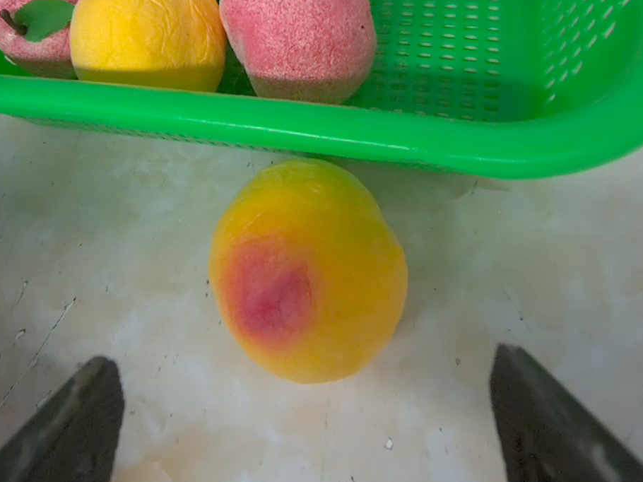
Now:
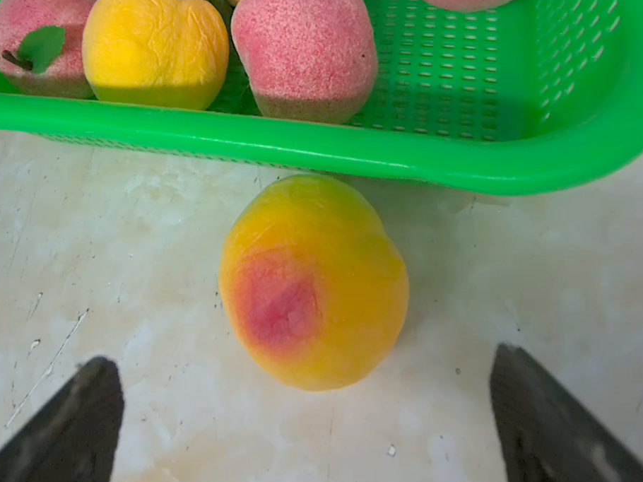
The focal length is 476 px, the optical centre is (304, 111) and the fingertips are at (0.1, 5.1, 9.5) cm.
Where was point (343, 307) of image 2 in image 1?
[339, 297]
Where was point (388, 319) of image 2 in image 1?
[386, 309]
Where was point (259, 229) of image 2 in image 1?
[251, 215]
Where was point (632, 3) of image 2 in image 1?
out of view
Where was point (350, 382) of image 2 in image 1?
[345, 374]
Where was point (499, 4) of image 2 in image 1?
out of view
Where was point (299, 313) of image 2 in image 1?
[292, 303]
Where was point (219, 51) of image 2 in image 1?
[209, 31]
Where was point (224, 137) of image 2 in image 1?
[215, 118]
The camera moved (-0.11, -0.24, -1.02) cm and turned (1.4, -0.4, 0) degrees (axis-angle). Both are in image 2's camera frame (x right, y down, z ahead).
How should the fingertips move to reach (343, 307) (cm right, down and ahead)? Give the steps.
In image 1: (339, 297)
Lens distortion: small
Without the rotation = (339, 297) rotated by (-1.4, 0.4, 0) degrees = (343, 311)
Shift in y = 311 - 307 = 4 px, too small to triangulate
Depth ≈ 16.8 cm
Right of the camera ≈ 1.4 cm
Down from the camera ≈ 6.5 cm
From the fingertips = (right, down, depth) - fingertips = (1.4, 6.5, 16.8) - (0.1, 5.1, 9.5) = (1.3, 1.4, 7.3) cm
Between the fingers? no
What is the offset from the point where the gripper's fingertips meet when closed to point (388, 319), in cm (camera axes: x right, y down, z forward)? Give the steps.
In image 1: (386, 309)
Lens distortion: small
Without the rotation = (386, 309) rotated by (-1.4, 0.4, 0) degrees = (390, 323)
Shift in y = 323 - 319 = 4 px, too small to triangulate
Depth ≈ 17.9 cm
Right of the camera ≈ 3.2 cm
Down from the camera ≈ 7.3 cm
From the fingertips = (right, down, depth) - fingertips = (3.2, 7.3, 17.9) - (0.1, 5.1, 9.5) = (3.1, 2.2, 8.4) cm
Between the fingers? no
